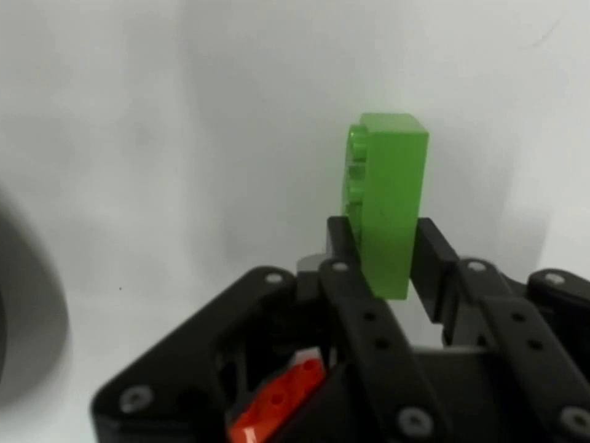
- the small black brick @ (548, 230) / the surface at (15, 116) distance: not in this picture
- far object the surface at (148, 317) vs the surface at (263, 60): the surface at (148, 317)
- green brick (x, y): (394, 178)
- the surface at (200, 55) ↔ the surface at (248, 48) distance: 2cm
